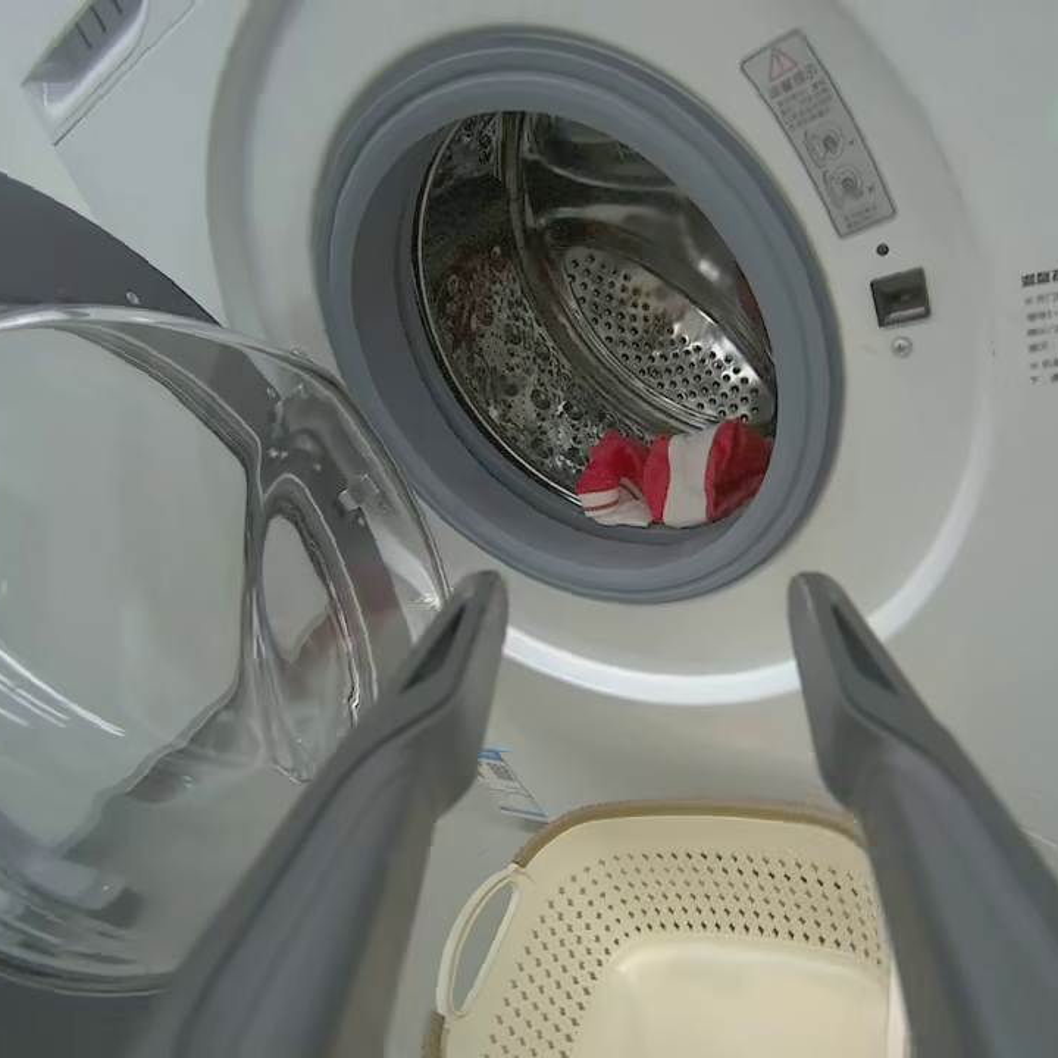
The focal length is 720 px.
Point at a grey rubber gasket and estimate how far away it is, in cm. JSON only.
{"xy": [497, 68], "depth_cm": 31.1}
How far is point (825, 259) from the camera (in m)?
0.303
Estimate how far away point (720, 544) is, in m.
0.416
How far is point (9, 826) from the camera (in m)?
0.197
